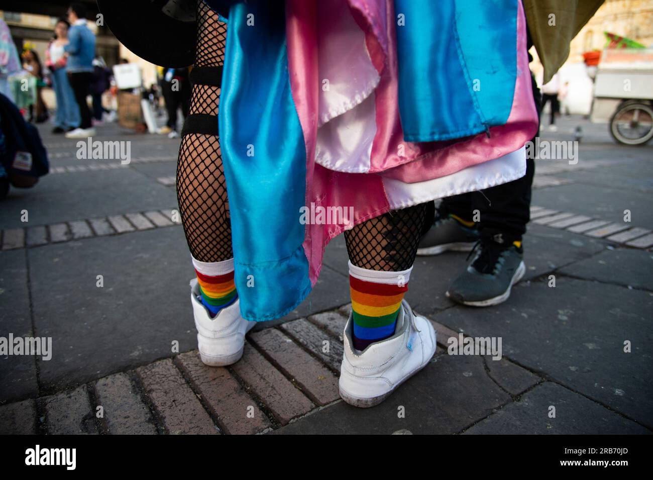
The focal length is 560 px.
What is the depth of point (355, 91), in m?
0.81
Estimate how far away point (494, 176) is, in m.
0.87
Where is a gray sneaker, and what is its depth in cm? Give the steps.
Position in the image: (489, 275)
Edges: (457, 302), (520, 248)
Apparent size = √((520 - 457)² + (302 - 248)²) = 83 px
True size ≈ 19.0 cm
Distance from the camera = focal length · true size / apparent size = 560 · 19.0 / 83 = 128.2 cm
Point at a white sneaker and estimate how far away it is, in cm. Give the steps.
Position in the image: (386, 360)
Edges: (340, 396), (430, 323)
Apparent size = √((430 - 340)² + (396 - 323)²) = 116 px
True size ≈ 19.3 cm
Distance from the camera = focal length · true size / apparent size = 560 · 19.3 / 116 = 93.2 cm
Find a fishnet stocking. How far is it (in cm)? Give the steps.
Position in the image: (387, 240)
Edges: (349, 259), (426, 219)
Apparent size = √((426 - 349)² + (259 - 219)²) = 87 px
True size ≈ 14.0 cm
Distance from the camera = focal length · true size / apparent size = 560 · 14.0 / 87 = 90.1 cm
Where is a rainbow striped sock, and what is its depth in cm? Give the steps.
Position in the image: (375, 303)
Edges: (364, 349), (382, 272)
Apparent size = √((382 - 364)² + (349 - 272)²) = 79 px
True size ≈ 13.1 cm
Distance from the camera = focal length · true size / apparent size = 560 · 13.1 / 79 = 92.9 cm
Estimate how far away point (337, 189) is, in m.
0.92
